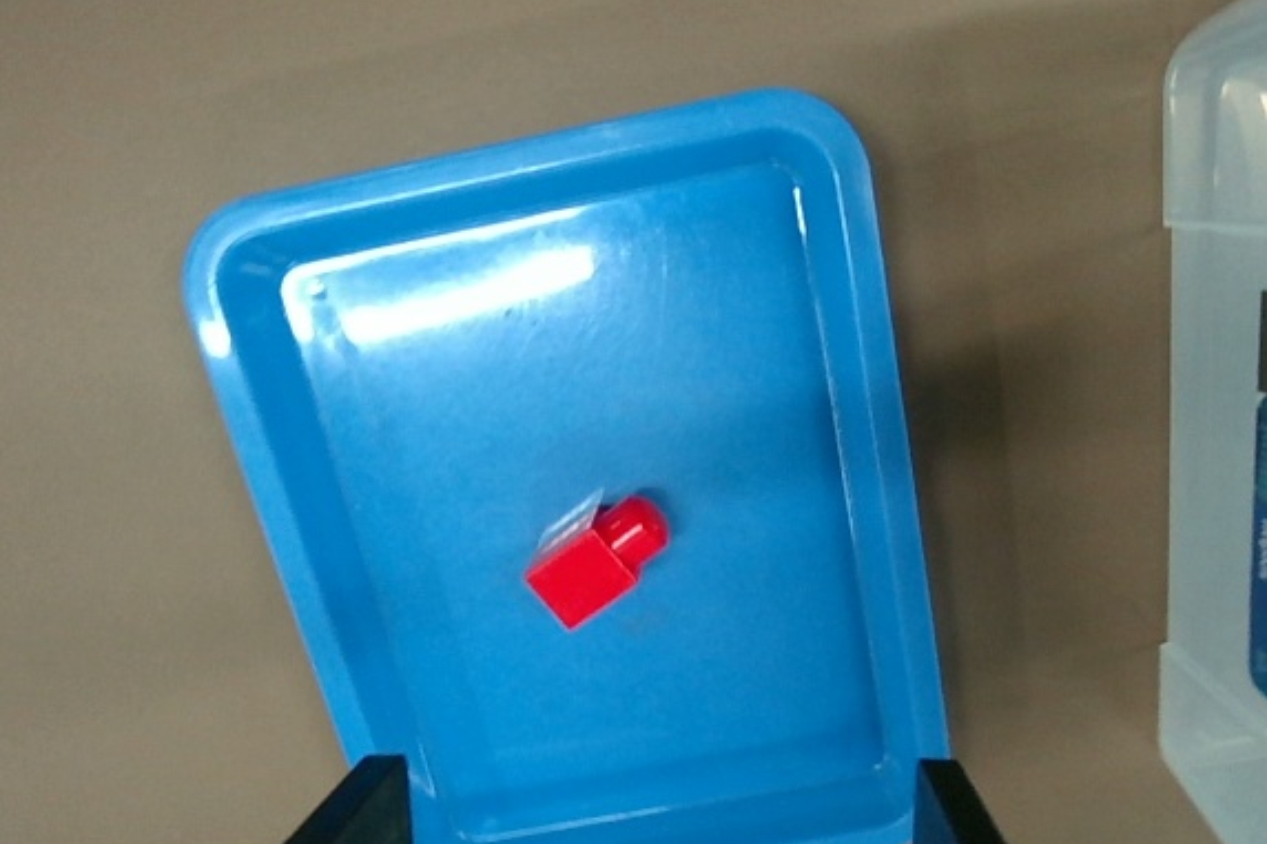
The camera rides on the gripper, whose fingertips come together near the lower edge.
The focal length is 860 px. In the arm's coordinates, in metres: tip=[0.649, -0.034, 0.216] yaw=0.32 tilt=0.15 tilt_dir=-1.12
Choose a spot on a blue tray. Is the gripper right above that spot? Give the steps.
Blue tray: pixel (455, 344)
Going straight down, the gripper lands at: (682, 509)
Error right in the image ≈ -0.092 m
Error up in the image ≈ 0.074 m
Image right, in the arm's axes = (cos(yaw), sin(yaw)) = (cos(0.32), sin(0.32)) = (0.949, 0.315)
Image up, in the arm's axes = (-sin(yaw), cos(yaw)) = (-0.315, 0.949)
Move = error right * image right + error up * image up = -0.092 * (0.949, 0.315) + 0.074 * (-0.315, 0.949) = (-0.111, 0.041) m
Goal = tip + move = (0.649, -0.034) + (-0.111, 0.041) = (0.538, 0.007) m
Length of the move = sqrt((-0.111)^2 + 0.041^2) = 0.118 m
Lined up (within 0.02 m)? 0.118 >= 0.02, so no
